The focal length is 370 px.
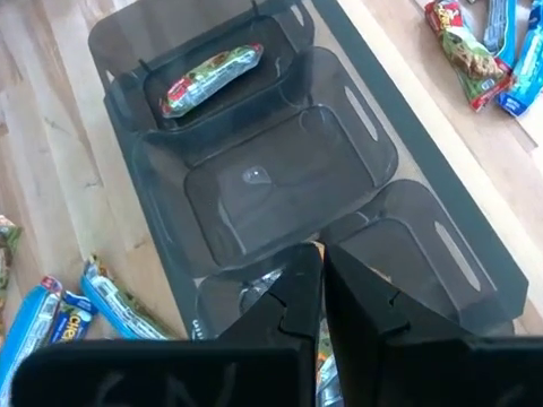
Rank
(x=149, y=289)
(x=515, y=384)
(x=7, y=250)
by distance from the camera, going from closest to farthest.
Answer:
(x=515, y=384) → (x=149, y=289) → (x=7, y=250)

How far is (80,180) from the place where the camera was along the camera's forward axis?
0.420m

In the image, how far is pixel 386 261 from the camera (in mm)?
332

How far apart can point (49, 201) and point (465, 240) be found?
0.434 m

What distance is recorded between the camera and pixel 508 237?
31.7cm

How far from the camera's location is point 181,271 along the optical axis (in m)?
0.369

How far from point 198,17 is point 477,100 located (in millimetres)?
326

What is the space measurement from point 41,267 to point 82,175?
0.345ft

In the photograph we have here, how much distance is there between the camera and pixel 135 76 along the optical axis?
1.421 ft

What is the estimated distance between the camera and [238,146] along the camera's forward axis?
1.279 feet

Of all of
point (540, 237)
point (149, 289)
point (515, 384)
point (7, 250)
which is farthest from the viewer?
point (7, 250)

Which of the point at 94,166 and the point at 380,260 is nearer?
the point at 380,260

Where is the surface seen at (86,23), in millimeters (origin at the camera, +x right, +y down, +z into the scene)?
(-236, -231, 482)

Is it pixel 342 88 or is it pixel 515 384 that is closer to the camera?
pixel 515 384

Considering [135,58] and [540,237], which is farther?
[135,58]

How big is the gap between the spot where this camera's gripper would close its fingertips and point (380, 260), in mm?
243

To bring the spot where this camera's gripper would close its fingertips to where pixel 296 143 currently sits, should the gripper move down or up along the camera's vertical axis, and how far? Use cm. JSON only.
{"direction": "up", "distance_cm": 8.0}

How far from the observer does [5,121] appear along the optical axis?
465 millimetres

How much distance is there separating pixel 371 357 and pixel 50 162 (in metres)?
0.465

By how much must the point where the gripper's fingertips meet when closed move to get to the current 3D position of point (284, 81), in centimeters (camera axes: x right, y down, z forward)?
(-0.5, -13.0, 23.2)

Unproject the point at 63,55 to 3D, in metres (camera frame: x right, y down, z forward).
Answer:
(-0.260, -0.185, 0.475)

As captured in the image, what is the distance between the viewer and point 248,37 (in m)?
0.425

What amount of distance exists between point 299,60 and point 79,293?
0.314 metres

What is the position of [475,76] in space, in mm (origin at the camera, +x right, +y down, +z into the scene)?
(197, -123, 342)

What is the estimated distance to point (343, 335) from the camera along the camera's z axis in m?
0.083

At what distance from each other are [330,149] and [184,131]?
14.2cm

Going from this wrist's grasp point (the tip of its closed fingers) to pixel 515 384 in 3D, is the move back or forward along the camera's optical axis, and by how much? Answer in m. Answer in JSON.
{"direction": "back", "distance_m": 0.074}
